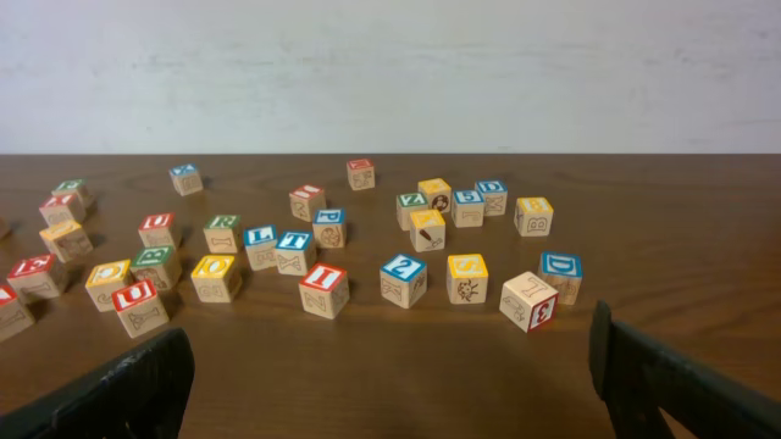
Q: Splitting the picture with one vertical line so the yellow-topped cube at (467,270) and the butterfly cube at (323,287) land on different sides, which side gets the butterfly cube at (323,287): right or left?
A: left
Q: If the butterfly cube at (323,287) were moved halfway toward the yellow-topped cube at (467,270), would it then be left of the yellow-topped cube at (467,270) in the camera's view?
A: yes
